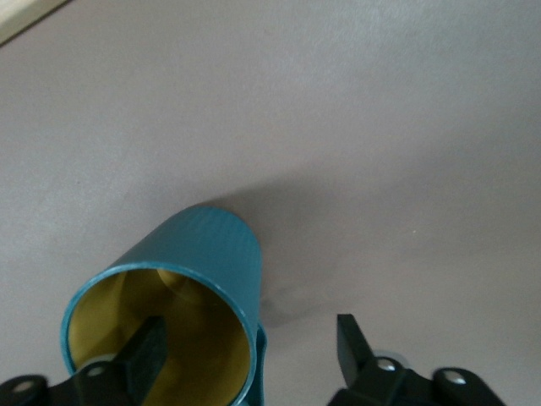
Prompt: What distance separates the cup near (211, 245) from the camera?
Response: 15.6 centimetres

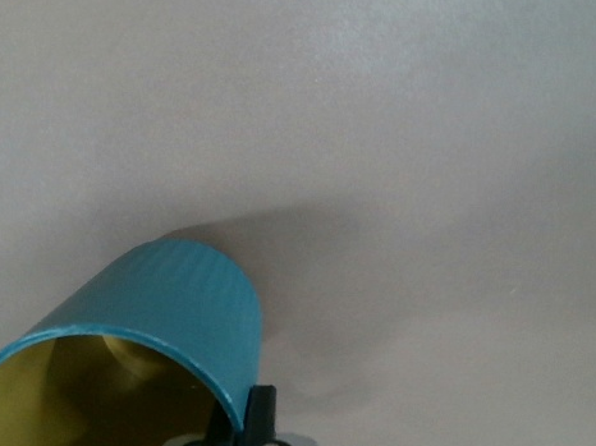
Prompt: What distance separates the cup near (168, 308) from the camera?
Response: 14.3 centimetres

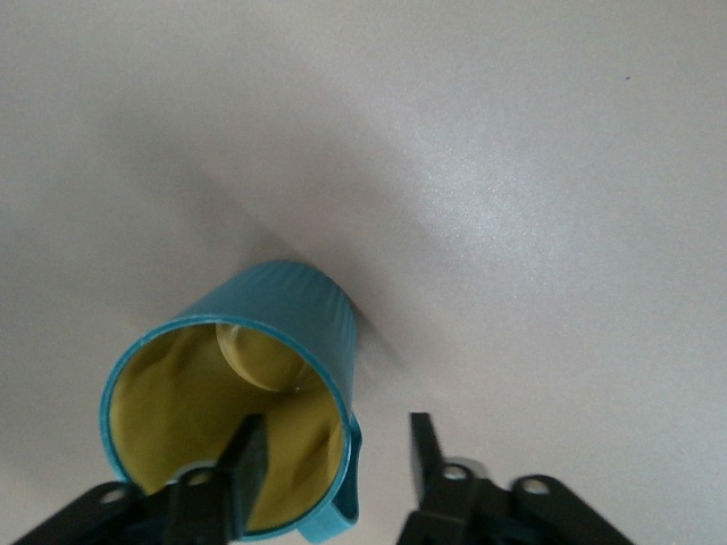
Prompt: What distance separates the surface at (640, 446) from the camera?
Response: 23.8 centimetres

